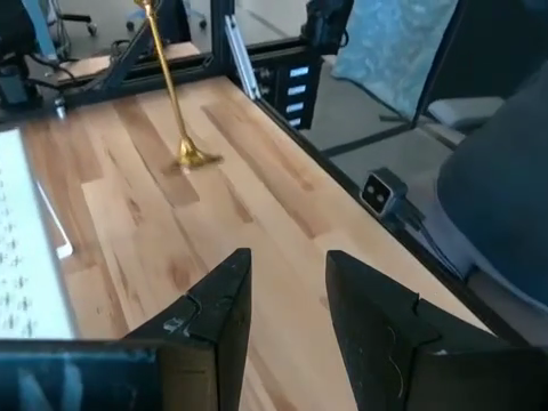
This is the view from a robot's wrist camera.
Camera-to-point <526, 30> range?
about 1715 millimetres

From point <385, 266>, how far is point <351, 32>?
about 2509 millimetres

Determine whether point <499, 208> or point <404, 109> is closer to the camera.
point <499, 208>

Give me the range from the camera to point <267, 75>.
about 782 millimetres

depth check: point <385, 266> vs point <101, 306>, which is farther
point <385, 266>

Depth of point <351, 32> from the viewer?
about 2564 millimetres

